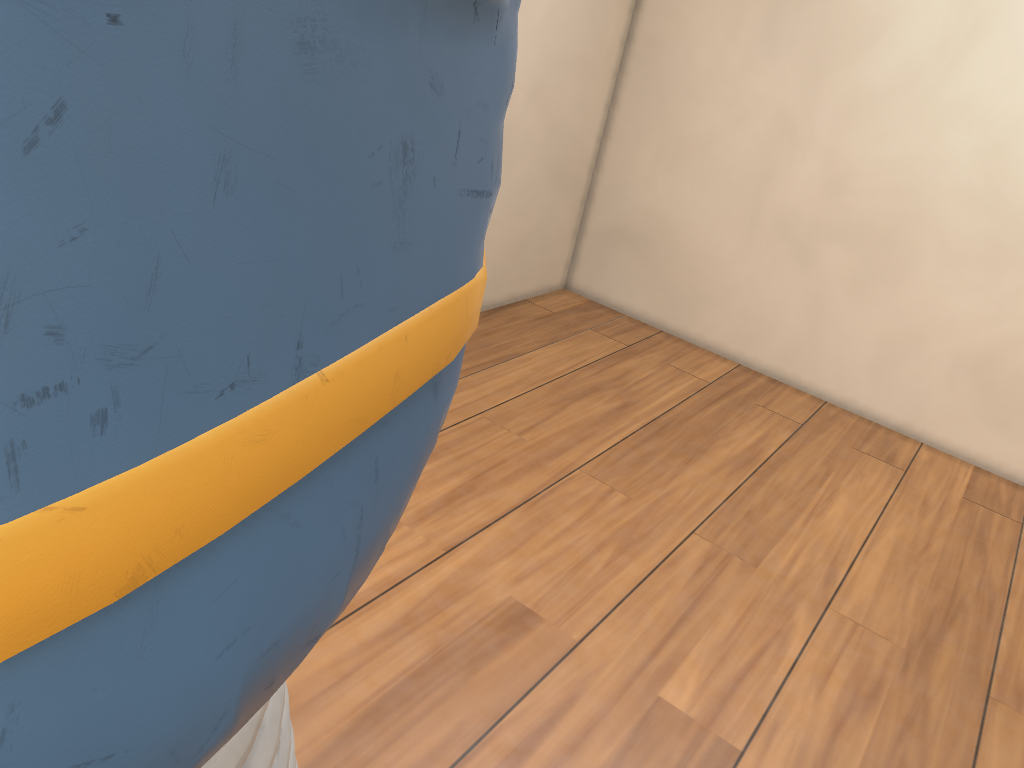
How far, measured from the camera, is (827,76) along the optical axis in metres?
2.16

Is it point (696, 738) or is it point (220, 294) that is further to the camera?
point (696, 738)

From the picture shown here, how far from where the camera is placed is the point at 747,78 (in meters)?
2.28

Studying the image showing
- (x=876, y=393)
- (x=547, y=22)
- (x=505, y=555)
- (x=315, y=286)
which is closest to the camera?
(x=315, y=286)

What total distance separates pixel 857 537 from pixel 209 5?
1817 millimetres

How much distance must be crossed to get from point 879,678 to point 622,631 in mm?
442

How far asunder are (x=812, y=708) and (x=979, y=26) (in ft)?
5.53

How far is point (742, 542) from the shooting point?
1605 mm

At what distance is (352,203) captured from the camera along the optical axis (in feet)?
0.59

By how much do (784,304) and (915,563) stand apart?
3.081 feet

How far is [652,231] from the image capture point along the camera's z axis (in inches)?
101.07

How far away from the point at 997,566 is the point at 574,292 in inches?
60.42

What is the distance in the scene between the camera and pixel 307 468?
0.17 m

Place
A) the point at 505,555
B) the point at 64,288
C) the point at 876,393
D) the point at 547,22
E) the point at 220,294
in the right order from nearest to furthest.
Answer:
the point at 64,288, the point at 220,294, the point at 505,555, the point at 547,22, the point at 876,393

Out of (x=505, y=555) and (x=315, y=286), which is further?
(x=505, y=555)

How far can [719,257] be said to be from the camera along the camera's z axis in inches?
96.81

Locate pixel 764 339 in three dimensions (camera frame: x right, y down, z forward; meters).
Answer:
(0.776, -0.137, 2.441)

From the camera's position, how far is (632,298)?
2.67m

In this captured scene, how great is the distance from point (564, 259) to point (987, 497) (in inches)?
56.78

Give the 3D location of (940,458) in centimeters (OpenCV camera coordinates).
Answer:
(117.5, 20.4, 217.9)

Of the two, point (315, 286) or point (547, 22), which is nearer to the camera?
point (315, 286)

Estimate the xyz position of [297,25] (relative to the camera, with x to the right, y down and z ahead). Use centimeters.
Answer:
(-4.1, -6.8, 15.0)

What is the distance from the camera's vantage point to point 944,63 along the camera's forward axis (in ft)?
6.55
